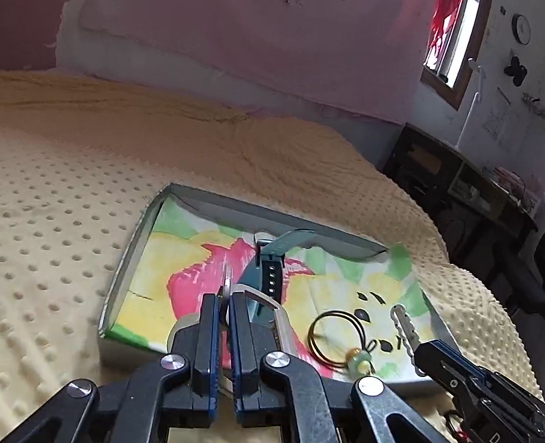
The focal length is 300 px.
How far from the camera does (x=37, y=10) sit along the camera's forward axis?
2.107 ft

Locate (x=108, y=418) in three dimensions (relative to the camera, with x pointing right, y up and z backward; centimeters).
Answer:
(-3.5, -4.5, -5.0)

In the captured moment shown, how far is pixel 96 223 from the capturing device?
10.42 inches

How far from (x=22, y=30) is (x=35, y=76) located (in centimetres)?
27.9

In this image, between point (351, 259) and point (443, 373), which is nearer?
point (443, 373)

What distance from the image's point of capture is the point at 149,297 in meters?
0.228

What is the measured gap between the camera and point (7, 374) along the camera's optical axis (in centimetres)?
11.2

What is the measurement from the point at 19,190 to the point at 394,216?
2.289ft

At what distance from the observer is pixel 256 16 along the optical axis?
2.898ft

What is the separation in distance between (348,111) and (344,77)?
14.0 cm

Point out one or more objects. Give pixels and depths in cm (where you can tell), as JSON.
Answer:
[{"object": "grey tray", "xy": [117, 291], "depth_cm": 19.2}, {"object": "gold bangle", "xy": [282, 326]}, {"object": "teal watch", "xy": [266, 272], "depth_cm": 22.8}]

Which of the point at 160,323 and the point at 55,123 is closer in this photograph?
the point at 160,323

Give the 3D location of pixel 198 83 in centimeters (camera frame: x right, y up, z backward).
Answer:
(-25.0, 49.6, -97.3)

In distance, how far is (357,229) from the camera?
1.946 ft

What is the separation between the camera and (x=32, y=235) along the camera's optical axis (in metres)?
0.208

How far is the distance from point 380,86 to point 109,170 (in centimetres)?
110.2

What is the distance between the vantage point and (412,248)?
0.625 m

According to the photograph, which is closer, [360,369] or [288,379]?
[288,379]
